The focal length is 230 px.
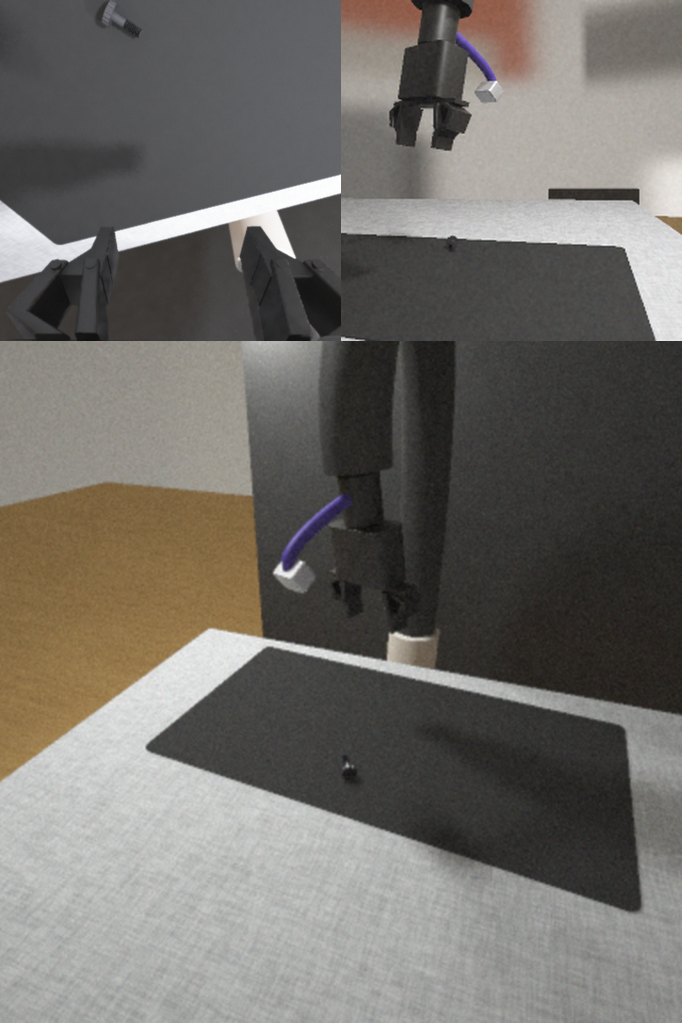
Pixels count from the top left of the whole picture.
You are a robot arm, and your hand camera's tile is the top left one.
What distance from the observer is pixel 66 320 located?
2.151 feet

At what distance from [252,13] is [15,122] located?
10.58 inches

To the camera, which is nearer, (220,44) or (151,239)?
(220,44)

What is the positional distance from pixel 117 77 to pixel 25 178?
0.210 m

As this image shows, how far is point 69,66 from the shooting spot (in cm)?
21.8

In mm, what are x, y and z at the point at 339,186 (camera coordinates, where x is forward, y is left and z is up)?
(296, -206, -19)

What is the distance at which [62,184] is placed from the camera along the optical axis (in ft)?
1.055

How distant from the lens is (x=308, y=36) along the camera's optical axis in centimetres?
19.7

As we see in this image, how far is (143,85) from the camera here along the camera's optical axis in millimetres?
227

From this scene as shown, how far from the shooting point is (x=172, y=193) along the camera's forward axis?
31.8 centimetres

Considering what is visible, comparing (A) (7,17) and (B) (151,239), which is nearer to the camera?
(A) (7,17)

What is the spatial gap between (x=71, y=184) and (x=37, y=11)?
206 mm

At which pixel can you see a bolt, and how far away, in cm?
(119, 20), 18.2 cm

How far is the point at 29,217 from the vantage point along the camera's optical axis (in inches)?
14.79

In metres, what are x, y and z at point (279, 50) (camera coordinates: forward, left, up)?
(0.204, -0.093, 0.103)

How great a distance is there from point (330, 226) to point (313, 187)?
0.885ft

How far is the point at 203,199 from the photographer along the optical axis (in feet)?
1.057
